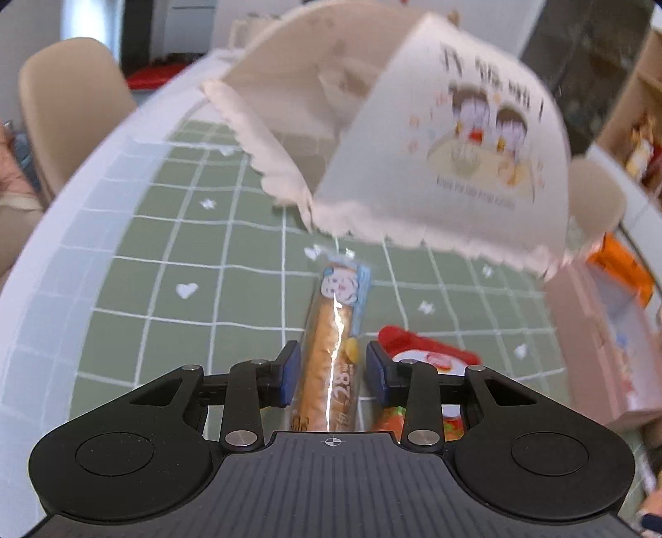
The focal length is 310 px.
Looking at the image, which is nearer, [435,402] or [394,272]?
[435,402]

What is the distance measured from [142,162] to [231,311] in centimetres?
22.6

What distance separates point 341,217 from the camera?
0.299 m

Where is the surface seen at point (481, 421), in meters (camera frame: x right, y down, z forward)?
(0.036, 0.035, 0.062)

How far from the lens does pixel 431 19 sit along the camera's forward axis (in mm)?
270

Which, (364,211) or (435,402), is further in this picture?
(364,211)

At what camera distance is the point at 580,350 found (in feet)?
0.813

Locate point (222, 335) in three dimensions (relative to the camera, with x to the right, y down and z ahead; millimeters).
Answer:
(-73, 41, 196)

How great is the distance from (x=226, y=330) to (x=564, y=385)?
32.8 cm

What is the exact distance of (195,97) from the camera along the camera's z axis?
433 mm

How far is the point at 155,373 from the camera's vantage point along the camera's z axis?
165mm

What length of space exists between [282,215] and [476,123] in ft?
0.788

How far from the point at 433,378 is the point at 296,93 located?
497 millimetres

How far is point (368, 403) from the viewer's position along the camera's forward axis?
0.193m

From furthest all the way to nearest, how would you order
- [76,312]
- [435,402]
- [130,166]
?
[130,166]
[76,312]
[435,402]

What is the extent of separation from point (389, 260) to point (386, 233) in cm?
3.6

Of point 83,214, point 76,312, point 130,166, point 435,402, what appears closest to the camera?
point 435,402

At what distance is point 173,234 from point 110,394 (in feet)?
0.467

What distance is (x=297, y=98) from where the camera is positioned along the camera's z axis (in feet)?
1.478

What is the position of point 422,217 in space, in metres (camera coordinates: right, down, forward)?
(0.096, -0.061, 0.319)

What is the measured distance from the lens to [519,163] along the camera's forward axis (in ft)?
1.045

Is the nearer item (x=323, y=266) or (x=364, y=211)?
(x=323, y=266)

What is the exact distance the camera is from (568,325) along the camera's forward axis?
0.275 meters
